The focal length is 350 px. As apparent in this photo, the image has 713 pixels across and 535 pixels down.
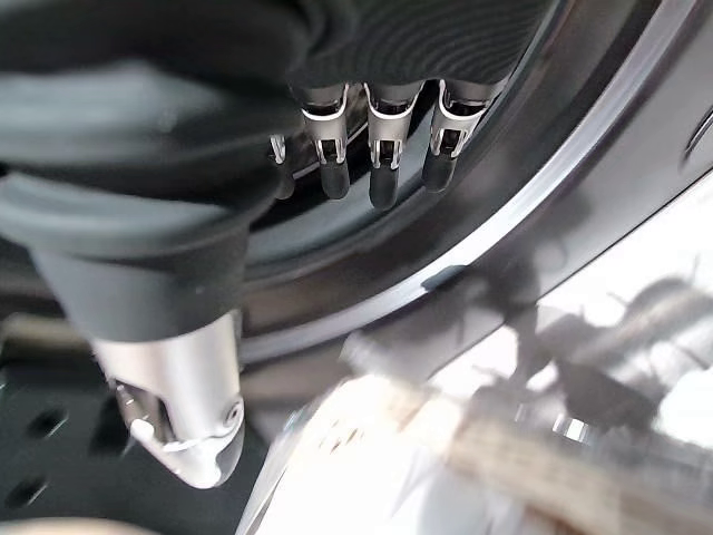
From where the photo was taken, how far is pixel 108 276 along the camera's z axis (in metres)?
0.063

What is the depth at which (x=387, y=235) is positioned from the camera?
0.885 ft

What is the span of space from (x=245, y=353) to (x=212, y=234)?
0.854ft

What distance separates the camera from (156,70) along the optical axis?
45mm

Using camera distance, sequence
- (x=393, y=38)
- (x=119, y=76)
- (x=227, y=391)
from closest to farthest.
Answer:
(x=119, y=76) → (x=393, y=38) → (x=227, y=391)

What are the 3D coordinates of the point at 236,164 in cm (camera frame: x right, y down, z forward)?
(-1.7, -2.0, 5.9)

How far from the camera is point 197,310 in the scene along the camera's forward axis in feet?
0.244

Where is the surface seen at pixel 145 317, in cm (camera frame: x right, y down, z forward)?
(-3.8, 0.7, 7.0)

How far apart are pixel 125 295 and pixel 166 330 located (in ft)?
0.037

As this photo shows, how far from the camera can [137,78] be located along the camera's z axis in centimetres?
4.4

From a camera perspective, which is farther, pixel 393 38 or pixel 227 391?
pixel 227 391

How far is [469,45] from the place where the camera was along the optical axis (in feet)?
0.231

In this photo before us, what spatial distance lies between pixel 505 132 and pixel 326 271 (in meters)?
0.155

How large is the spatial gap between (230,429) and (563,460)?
12.0 cm

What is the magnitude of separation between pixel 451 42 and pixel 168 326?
8.0 cm

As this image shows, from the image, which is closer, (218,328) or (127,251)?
(127,251)

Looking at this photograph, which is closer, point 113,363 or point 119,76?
point 119,76

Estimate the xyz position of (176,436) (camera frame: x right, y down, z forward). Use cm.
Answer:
(-4.3, 4.0, 9.2)

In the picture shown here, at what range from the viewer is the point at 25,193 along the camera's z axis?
0.169 feet

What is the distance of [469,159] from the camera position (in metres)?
0.234

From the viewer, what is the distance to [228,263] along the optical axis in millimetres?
73

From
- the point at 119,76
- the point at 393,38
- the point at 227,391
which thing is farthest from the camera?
the point at 227,391

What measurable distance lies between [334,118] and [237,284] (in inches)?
3.41
